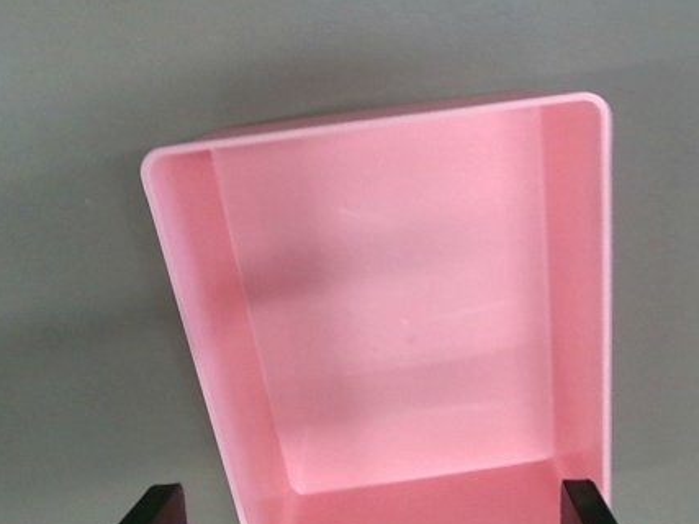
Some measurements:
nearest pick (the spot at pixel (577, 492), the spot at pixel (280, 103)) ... spot at pixel (577, 492)
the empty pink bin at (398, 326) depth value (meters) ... 0.47
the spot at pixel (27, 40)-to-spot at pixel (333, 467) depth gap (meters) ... 0.12
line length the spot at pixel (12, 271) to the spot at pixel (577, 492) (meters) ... 0.43
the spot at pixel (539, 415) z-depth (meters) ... 0.49
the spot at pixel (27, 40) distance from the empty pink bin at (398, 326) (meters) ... 0.30
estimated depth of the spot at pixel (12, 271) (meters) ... 0.46
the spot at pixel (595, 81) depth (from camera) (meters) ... 0.40
